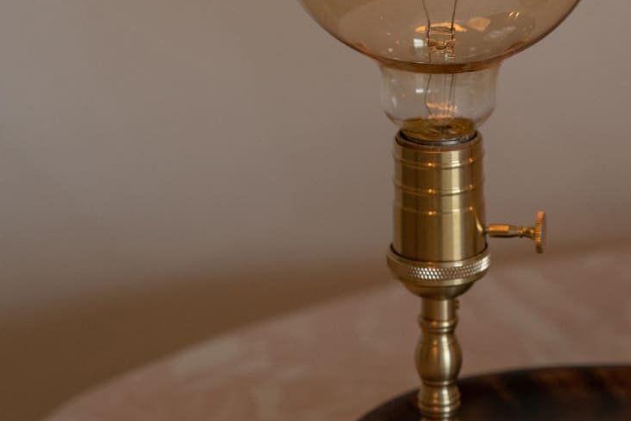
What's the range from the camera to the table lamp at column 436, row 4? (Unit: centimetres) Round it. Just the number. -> 81
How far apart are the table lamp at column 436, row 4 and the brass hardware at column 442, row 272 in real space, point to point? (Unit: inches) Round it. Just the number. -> 4
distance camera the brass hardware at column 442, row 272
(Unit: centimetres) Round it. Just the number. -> 81
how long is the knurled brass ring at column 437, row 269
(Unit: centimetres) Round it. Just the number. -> 4
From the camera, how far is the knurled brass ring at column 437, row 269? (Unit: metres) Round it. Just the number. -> 0.81
